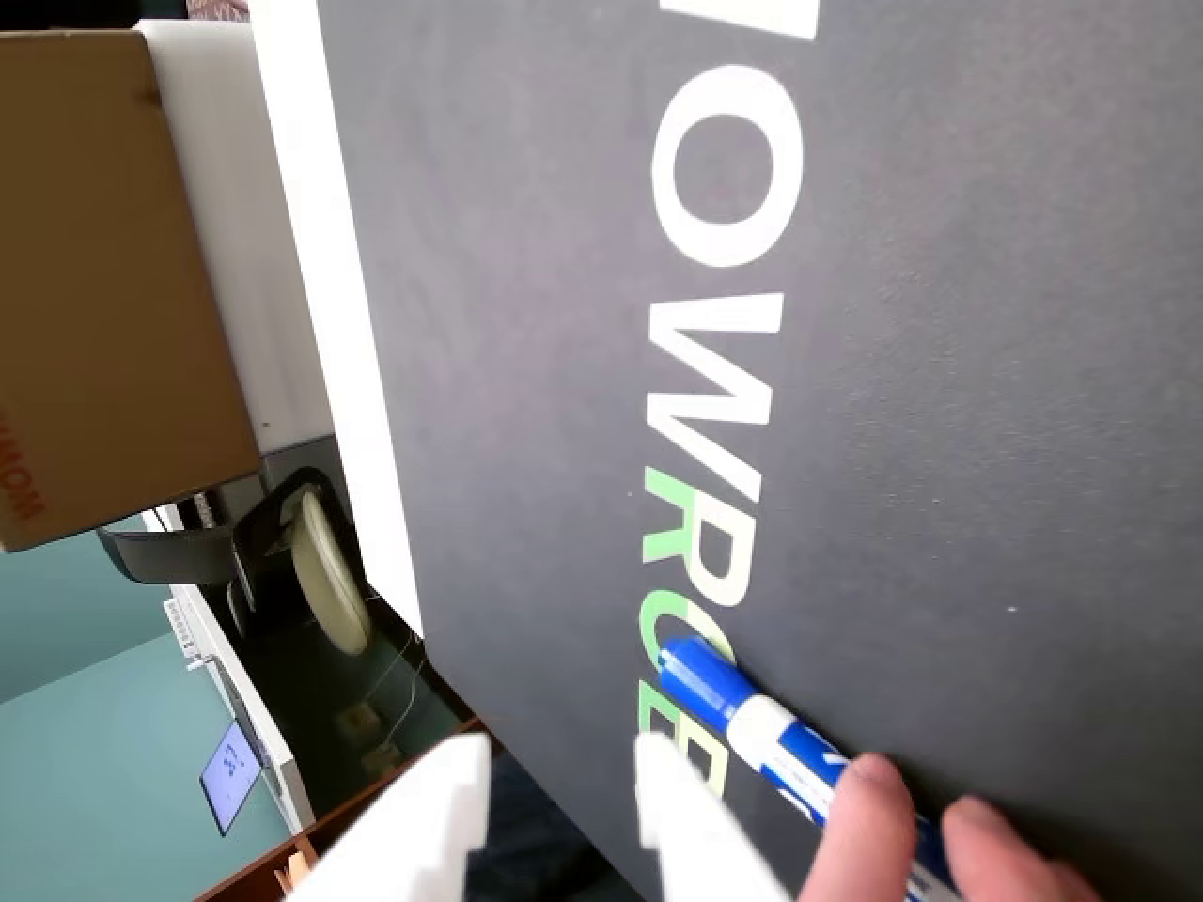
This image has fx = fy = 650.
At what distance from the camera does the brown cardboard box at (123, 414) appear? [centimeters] 63.1 cm
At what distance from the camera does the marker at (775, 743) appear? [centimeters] 16.8 cm
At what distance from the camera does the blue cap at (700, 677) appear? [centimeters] 18.6 cm
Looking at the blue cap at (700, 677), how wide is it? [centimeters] 1.8 cm
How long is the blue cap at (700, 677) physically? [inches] 1.1 in
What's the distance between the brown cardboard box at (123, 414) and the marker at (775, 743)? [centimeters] 69.4 cm
